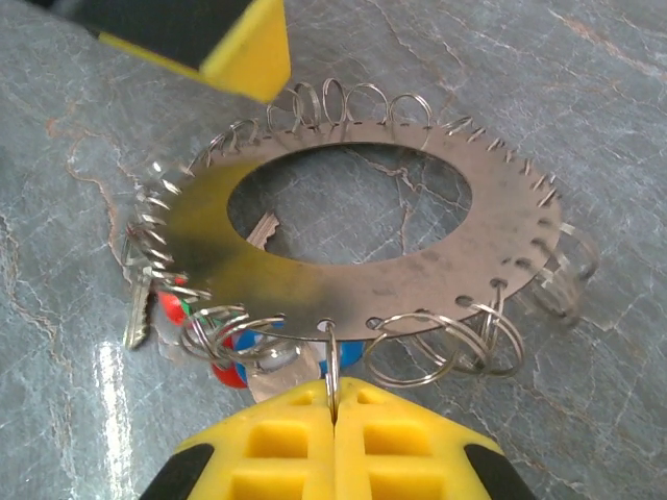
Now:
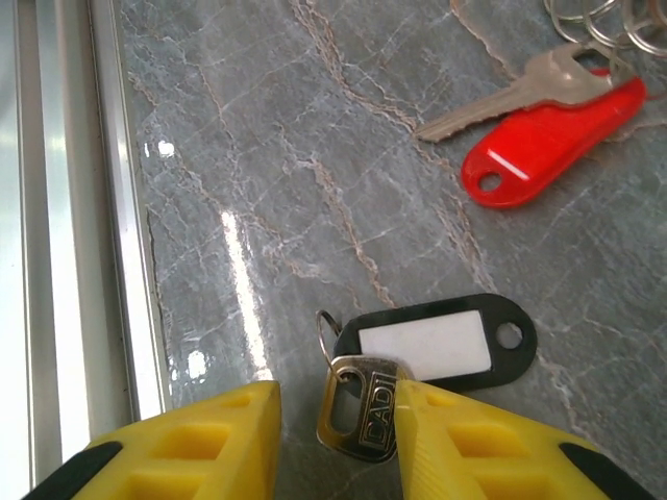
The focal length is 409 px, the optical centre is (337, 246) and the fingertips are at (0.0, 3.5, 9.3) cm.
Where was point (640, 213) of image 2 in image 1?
[190, 401]
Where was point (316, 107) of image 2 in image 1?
out of view
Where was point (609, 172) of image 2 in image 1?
[178, 370]
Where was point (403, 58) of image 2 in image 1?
[64, 278]
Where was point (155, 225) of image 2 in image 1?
out of view
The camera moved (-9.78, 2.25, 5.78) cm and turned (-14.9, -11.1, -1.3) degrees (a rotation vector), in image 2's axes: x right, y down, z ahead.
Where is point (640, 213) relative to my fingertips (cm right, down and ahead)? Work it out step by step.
In image 1: (190, 401)
Lens distortion: small
With the camera's turn undone = (190, 401) rotated by (14.9, 11.1, 1.3) degrees = (279, 281)
Shift in x = 279 - 640 = -361 px
Pixels from centre = 279 - 337 = -58 px
Depth = (focal length * move right - pixels from centre * move ahead) / shift = (409 * (-9.78) - (-58) * 5.78) / (-361) = (-4000.02 - (-335.24)) / (-361) = -3664.78 / (-361) = 10.2 cm
Right of the camera = (x - centre x) * depth / focal length = (640 - 337) * 10.2 / 409 = 7.6 cm
Down from the camera = (y - centre y) * depth / focal length = (213 - 246) * 10.2 / 409 = -0.8 cm
Offset = (right, down, depth) - fingertips = (7.6, -0.8, 10.2) - (0.0, 3.5, 9.3) = (7.6, -4.3, 0.9) cm
Between the fingers? no
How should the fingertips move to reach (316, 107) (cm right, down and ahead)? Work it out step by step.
In image 1: out of view, so can't triangulate
Estimated depth: about 12.3 cm
Right of the camera = (x - centre x) * depth / focal length = (316 - 337) * 12.3 / 409 = -0.6 cm
Down from the camera = (y - centre y) * depth / focal length = (107 - 246) * 12.3 / 409 = -4.2 cm
Offset = (right, down, depth) - fingertips = (-0.6, -4.2, 12.3) - (0.0, 3.5, 9.3) = (-0.6, -7.7, 3.0) cm
Between the fingers? no
